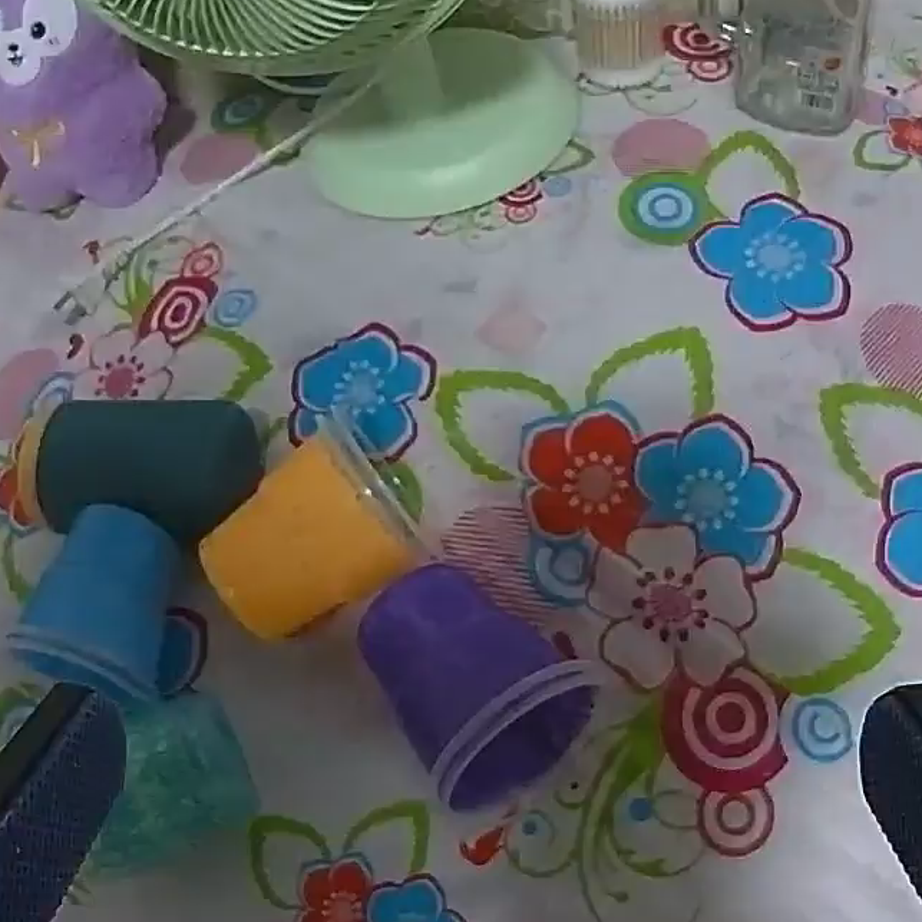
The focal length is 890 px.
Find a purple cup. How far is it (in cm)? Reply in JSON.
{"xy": [486, 699], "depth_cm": 27.3}
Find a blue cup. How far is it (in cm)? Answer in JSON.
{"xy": [88, 627], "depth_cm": 32.2}
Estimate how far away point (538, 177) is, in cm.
49.7
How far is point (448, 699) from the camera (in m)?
0.281
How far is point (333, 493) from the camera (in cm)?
33.1
